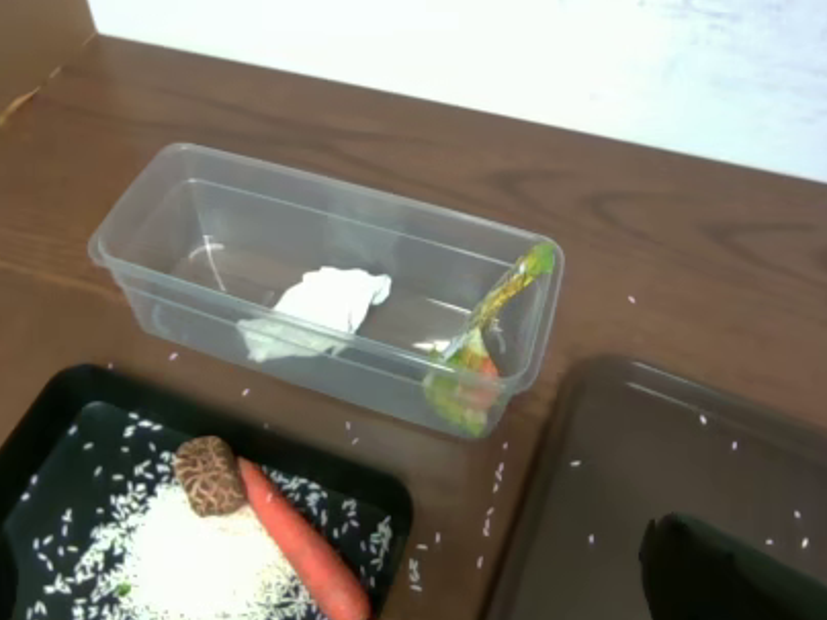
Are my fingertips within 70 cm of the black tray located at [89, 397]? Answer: yes
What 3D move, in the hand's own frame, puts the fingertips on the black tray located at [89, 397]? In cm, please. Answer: 18.1 cm left; 20.0 cm down; 34.5 cm forward
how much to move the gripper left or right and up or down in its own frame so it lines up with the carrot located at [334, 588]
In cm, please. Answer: 0.1 cm right; 24.7 cm down
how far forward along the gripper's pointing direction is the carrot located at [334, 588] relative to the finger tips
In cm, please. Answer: 21.2 cm
